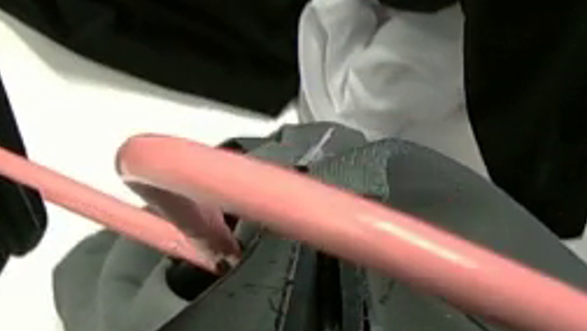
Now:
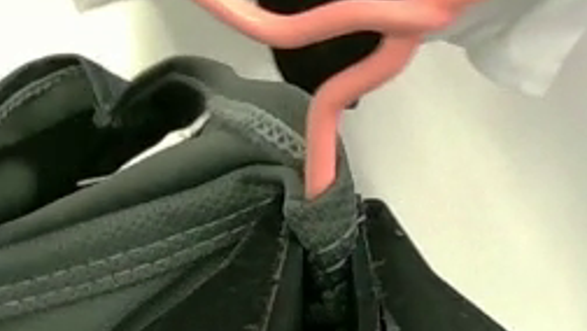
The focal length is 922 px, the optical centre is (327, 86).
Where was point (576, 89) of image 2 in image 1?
out of view
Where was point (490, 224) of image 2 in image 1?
out of view
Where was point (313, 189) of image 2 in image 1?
moved
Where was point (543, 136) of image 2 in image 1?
out of view
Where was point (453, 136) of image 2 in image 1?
out of view
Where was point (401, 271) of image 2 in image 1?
on the gripper
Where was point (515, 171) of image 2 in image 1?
out of view
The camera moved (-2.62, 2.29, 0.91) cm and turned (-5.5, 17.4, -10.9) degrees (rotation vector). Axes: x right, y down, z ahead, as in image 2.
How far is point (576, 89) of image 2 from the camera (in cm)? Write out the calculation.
Match in image 1: out of view, so can't triangulate
Depth by eye ~ 61.4 cm
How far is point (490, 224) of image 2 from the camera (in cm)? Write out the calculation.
Match in image 1: out of view, so can't triangulate
Depth by eye ~ 55.7 cm
